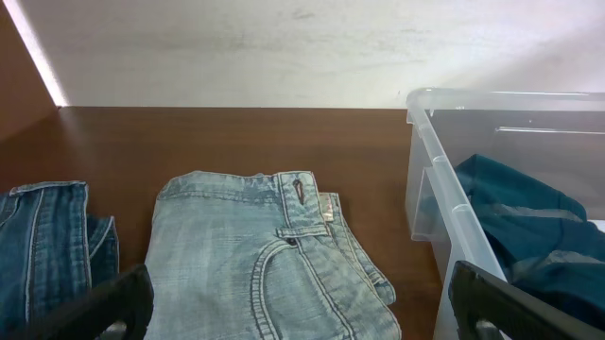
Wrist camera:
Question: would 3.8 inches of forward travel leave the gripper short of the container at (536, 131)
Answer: yes

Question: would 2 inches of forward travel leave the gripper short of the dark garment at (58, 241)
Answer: yes

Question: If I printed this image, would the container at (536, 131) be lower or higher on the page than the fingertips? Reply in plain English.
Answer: In the image, the container at (536, 131) appears higher than the fingertips.

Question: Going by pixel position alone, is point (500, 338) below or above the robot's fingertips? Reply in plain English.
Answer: In the photo, point (500, 338) is below the robot's fingertips.

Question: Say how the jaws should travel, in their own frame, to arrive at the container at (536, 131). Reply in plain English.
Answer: Go 9.6 inches right, 1.2 inches down and 9.2 inches forward.

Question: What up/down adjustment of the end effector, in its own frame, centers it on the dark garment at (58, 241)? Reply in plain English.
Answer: Move the gripper 3.9 inches down.

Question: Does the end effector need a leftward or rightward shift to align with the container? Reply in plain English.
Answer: Pretty sure it's right.

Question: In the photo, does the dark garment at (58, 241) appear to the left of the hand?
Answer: yes

